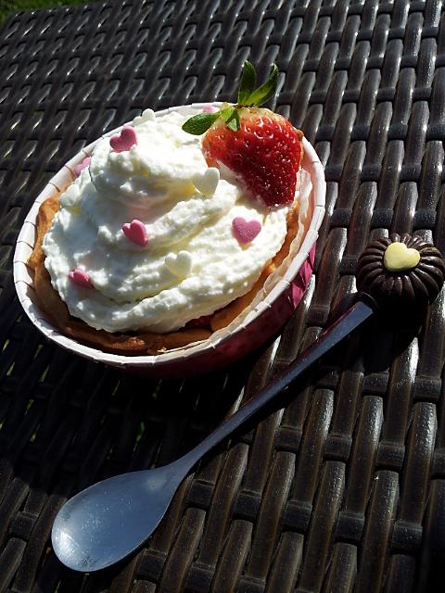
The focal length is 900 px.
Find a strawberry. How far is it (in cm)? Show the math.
Position in the image: (253, 141)
Edge pixels: (244, 65), (286, 204)
Apparent size = √((286 - 244)² + (204 - 65)²) = 145 px
Actual size ≈ 4.0 cm
Distance from the camera = focal length · actual size / apparent size = 900 · 4.0 / 145 = 24.8 cm
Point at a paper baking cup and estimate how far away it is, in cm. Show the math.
Position in the image: (222, 339)
Edge pixels: (22, 303), (311, 267)
Apparent size = √((311 - 22)² + (303 - 267)²) = 291 px
Actual size ≈ 7.9 cm
Distance from the camera = focal length · actual size / apparent size = 900 · 7.9 / 291 = 24.4 cm
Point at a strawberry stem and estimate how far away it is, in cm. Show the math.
Position in the image: (242, 101)
Edge pixels: (188, 132), (277, 72)
Apparent size = √((277 - 188)² + (132 - 72)²) = 107 px
Actual size ≈ 2.9 cm
Distance from the camera = focal length · actual size / apparent size = 900 · 2.9 / 107 = 24.4 cm
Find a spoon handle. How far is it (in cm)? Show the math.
Position in the image: (284, 378)
Edge pixels: (184, 463), (367, 306)
Apparent size = √((367 - 184)² + (463 - 306)²) = 241 px
Actual size ≈ 6.5 cm
Distance from the camera = focal length · actual size / apparent size = 900 · 6.5 / 241 = 24.3 cm
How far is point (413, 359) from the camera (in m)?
0.24
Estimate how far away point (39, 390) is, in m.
0.27
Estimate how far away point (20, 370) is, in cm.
27.7
